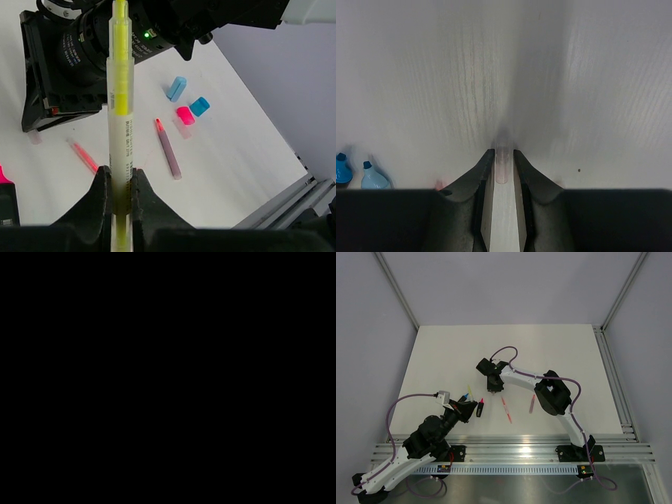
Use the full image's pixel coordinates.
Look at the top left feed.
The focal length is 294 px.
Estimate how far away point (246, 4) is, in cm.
16.9
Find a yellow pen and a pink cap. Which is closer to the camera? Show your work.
Yellow pen: at (122, 83), depth ~ 10.8 cm
Pink cap: at (186, 115), depth ~ 51.5 cm
Comparison: 10.8 < 51.5
Closer: yellow pen
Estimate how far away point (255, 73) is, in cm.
83.8
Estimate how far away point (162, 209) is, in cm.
9.4
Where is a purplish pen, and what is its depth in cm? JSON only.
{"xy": [168, 149], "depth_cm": 44.9}
